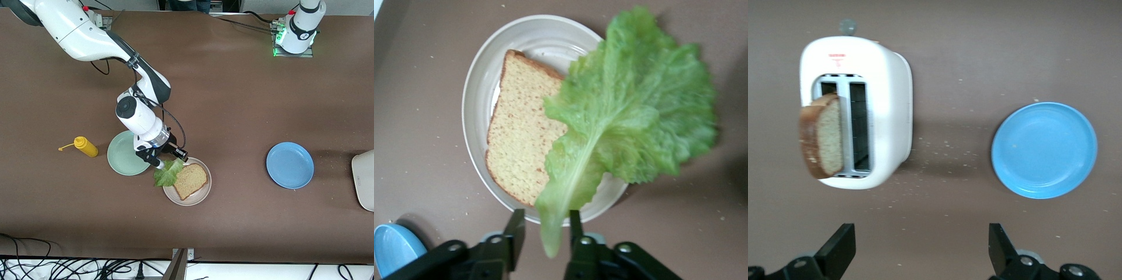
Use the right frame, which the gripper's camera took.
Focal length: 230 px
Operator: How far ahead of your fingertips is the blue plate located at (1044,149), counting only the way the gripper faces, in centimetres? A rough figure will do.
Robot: 30
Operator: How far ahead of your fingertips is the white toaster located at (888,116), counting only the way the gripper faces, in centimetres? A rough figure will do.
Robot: 16
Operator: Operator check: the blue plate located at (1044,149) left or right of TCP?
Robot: right
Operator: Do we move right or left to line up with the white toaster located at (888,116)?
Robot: left
